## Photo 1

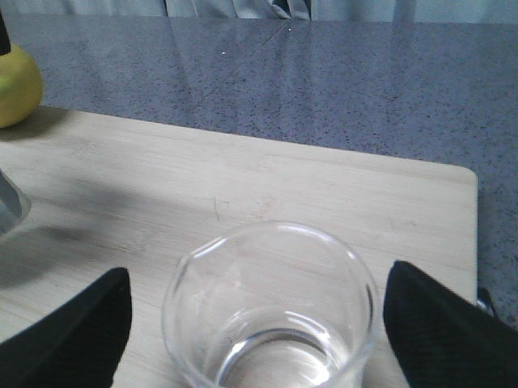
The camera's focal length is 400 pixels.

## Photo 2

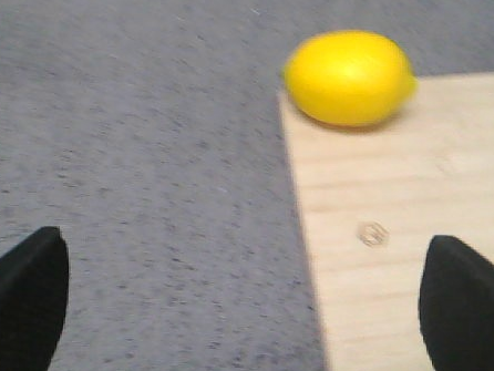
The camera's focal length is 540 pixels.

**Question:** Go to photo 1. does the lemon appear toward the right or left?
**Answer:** Left.

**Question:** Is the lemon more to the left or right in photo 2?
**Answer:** Right.

